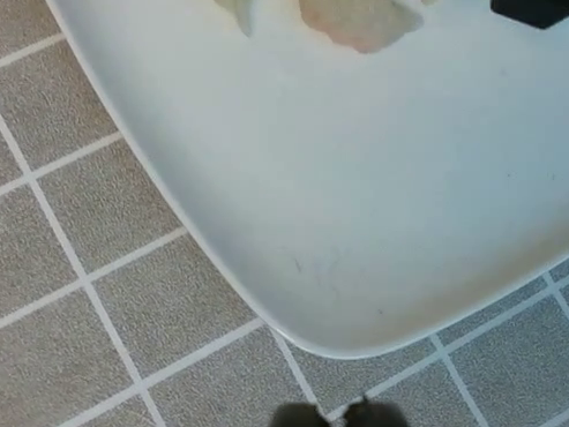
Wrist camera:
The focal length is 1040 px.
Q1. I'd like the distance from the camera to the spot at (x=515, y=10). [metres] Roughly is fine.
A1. 0.32

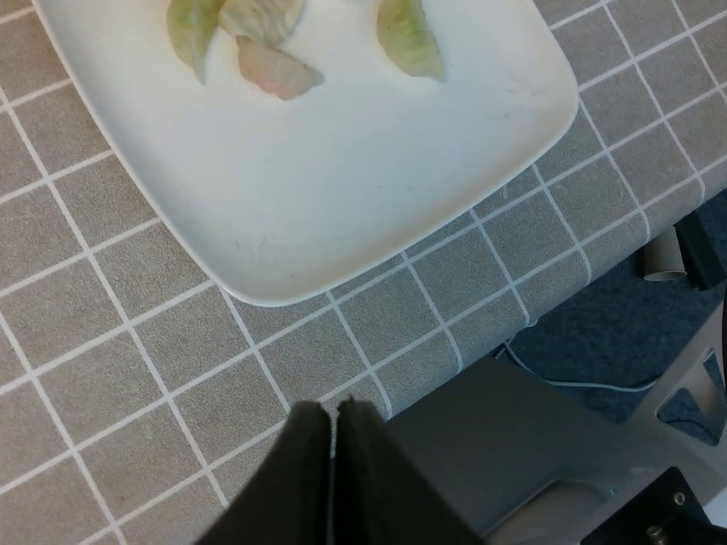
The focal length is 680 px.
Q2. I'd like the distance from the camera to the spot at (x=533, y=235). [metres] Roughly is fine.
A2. 0.40

